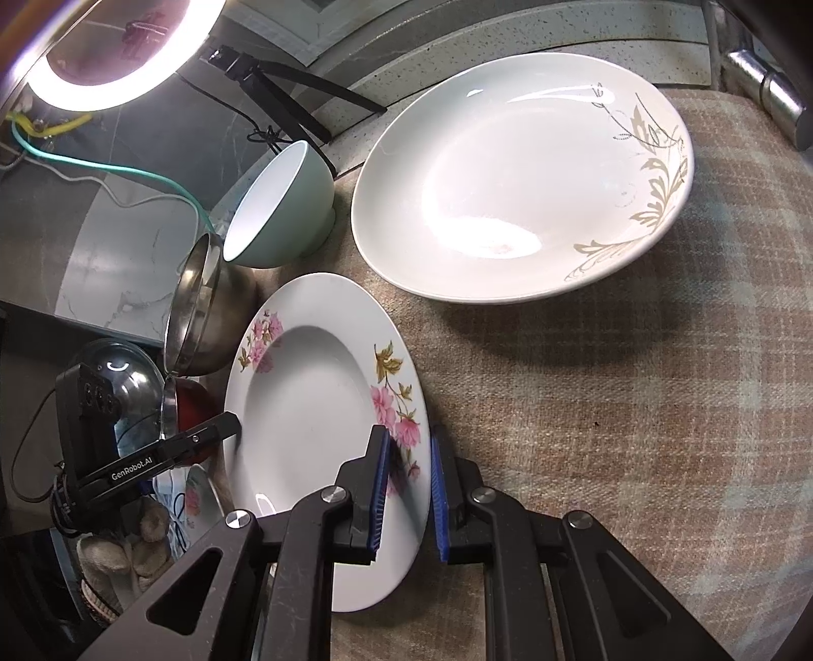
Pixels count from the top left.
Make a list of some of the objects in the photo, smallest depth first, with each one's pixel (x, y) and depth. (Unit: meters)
1. white oval plate: [531, 176]; 0.134 m
2. light green bowl: [287, 213]; 0.175 m
3. stainless steel bowl: [213, 304]; 0.214 m

